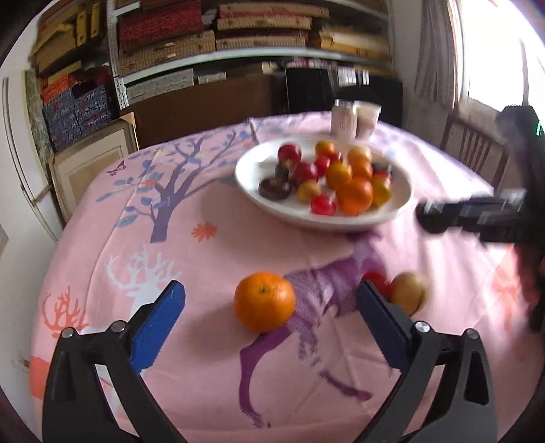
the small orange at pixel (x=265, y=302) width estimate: 4.5 cm
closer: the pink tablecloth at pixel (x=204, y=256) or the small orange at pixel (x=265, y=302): the small orange
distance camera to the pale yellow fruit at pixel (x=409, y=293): 13.8 cm
